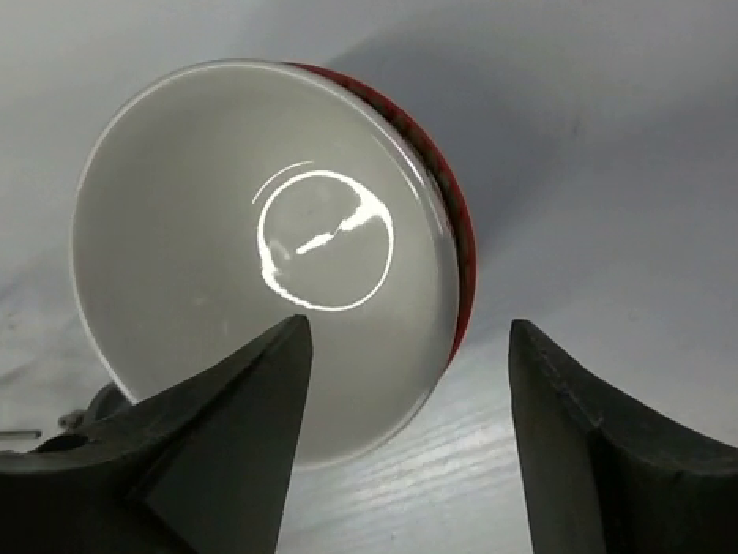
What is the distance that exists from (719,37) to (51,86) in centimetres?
25.1

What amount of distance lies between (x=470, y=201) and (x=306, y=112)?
0.070m

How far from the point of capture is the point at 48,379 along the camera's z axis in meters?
0.292

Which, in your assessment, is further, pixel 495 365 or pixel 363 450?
pixel 495 365

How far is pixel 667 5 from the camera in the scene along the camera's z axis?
18.6cm

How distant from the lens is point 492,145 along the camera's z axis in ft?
0.697

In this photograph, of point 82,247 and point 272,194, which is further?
point 272,194

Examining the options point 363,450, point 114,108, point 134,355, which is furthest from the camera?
point 114,108

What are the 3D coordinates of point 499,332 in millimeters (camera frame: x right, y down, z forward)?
(48, 20, 226)

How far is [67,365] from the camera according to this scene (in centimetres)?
28.8

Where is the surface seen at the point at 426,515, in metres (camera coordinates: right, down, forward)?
(0.024, 0.096, 0.252)

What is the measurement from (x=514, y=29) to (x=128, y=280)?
14.7cm

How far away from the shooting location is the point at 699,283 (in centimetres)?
20.1

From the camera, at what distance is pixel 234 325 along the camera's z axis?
0.217 m

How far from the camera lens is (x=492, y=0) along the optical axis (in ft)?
0.663

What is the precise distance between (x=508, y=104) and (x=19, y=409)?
0.256 meters

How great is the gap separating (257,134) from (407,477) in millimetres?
145

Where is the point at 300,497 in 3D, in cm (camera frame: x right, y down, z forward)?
(-2.8, 9.3, 26.8)

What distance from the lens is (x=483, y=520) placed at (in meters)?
0.245

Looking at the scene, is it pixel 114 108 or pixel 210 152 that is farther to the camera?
pixel 114 108

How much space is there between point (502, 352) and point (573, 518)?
15.4 centimetres

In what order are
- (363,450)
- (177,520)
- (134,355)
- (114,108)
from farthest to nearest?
1. (114,108)
2. (134,355)
3. (363,450)
4. (177,520)

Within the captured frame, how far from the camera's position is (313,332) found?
23.4 cm
